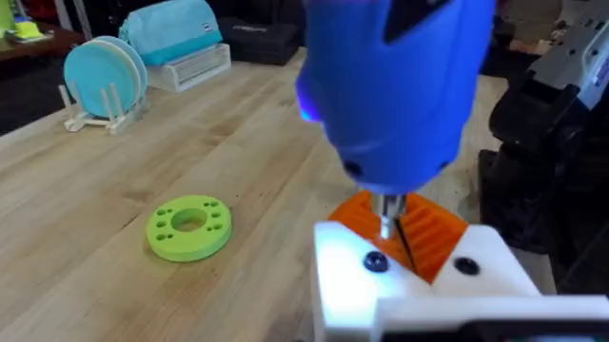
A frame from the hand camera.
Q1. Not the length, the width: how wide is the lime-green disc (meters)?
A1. 0.089 m.

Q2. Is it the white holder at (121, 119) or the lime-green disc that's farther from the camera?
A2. The white holder.

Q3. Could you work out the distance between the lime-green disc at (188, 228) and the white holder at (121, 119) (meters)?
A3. 0.287 m.

